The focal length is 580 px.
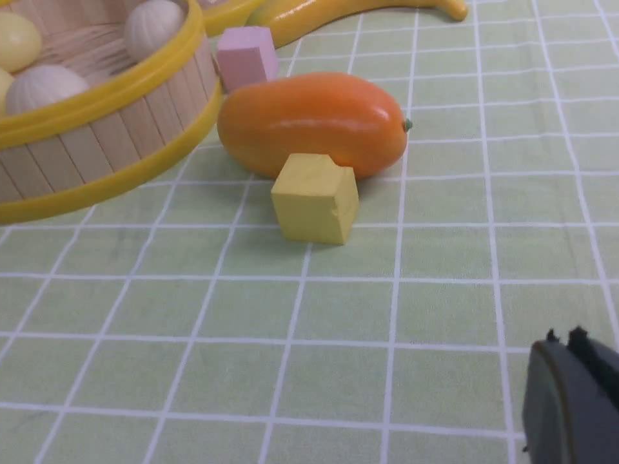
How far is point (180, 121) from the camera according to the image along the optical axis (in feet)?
1.271

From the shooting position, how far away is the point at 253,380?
0.262 meters

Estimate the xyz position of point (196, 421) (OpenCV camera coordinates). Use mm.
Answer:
(-49, 82, 254)

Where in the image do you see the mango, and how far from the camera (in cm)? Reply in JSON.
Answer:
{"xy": [312, 124], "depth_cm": 31.9}

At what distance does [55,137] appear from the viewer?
343 mm

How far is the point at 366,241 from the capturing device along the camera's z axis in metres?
0.312

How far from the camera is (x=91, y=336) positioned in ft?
0.978

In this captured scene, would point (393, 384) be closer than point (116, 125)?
Yes

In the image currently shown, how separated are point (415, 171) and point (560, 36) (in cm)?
18.6

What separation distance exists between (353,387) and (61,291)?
17.4cm

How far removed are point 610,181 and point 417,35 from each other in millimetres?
220

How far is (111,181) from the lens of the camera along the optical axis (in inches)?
14.65

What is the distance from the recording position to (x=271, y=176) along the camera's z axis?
352 mm

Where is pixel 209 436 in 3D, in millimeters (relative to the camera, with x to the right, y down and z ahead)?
(-42, 86, 247)

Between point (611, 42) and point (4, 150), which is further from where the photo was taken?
point (611, 42)

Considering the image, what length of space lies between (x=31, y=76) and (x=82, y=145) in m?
0.065

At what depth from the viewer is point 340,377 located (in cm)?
25.5

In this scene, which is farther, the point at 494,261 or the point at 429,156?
the point at 429,156
